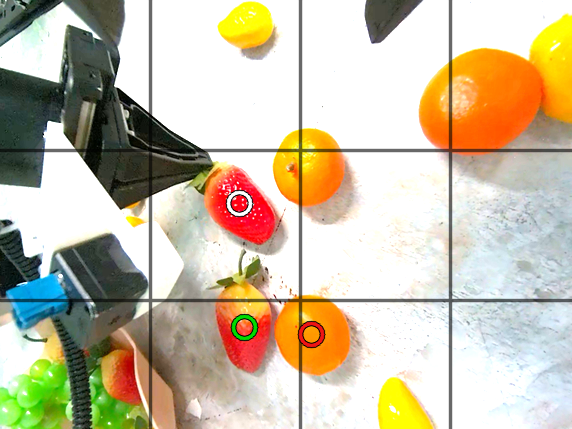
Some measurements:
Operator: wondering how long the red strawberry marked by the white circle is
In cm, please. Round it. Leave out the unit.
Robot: 6
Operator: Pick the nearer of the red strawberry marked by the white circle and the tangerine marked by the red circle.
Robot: tangerine
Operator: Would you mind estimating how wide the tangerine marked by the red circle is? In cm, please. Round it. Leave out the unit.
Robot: 4
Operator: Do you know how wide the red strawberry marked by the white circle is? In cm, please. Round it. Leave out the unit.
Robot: 4
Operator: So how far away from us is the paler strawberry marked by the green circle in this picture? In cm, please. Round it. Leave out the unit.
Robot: 20
